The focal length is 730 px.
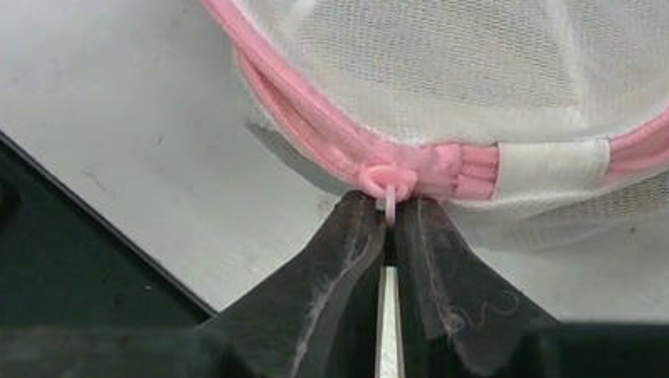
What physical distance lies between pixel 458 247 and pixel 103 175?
0.26 m

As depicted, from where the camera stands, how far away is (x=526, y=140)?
152 millimetres

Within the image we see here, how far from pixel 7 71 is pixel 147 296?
5.81 inches

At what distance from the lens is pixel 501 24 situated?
15.8 centimetres

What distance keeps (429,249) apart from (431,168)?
1.31 inches

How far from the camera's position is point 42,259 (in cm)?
34.2

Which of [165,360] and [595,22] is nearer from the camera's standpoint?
[165,360]

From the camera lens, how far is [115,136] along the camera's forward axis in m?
0.34

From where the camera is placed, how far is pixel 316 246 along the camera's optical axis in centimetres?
11.3

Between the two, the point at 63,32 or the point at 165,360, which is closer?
the point at 165,360

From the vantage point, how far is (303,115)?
0.506 feet

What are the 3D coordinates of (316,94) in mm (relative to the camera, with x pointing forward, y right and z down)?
(154, -3, -20)

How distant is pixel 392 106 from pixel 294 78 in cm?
2.2

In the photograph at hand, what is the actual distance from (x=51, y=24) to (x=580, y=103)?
0.988ft

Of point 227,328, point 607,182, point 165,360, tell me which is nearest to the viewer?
point 165,360

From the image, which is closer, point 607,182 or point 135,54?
point 607,182

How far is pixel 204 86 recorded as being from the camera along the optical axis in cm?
33.0

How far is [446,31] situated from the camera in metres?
0.16

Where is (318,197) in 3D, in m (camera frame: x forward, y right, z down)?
(0.298, -0.006, 0.003)

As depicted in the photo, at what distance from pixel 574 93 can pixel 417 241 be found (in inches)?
2.58

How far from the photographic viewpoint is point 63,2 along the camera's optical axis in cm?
37.5

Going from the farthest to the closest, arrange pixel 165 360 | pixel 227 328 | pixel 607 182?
pixel 607 182 > pixel 227 328 > pixel 165 360

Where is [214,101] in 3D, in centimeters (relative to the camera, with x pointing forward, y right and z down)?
(32.7, -5.2, -3.9)
